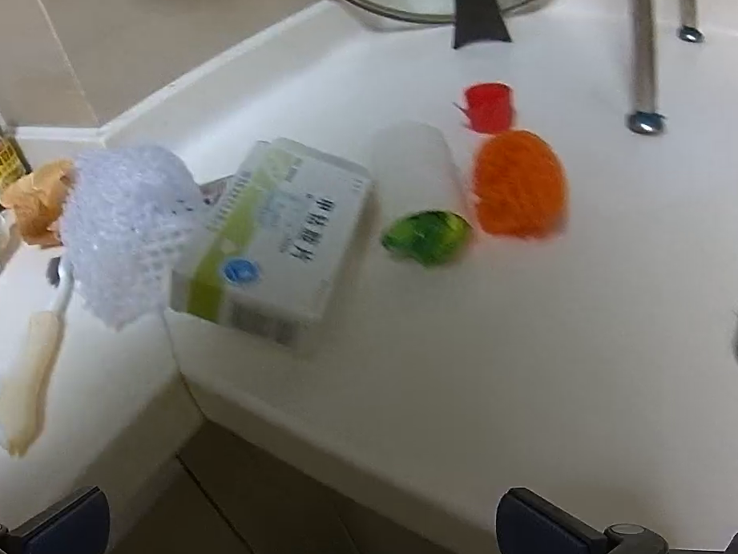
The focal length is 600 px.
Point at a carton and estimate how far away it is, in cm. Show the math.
Location: (279, 242)
Opposite edges: (214, 217), (343, 267)
Span in pixels = √((343 − 214)² + (267 − 217)²) = 138 px
Real span ≈ 6.8 cm
Distance = focal length × real span ÷ span in pixels = 600 × 6.8 ÷ 138 = 29.6 cm
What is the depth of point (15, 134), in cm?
54.9
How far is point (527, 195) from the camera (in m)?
0.28
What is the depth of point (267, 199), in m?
0.31
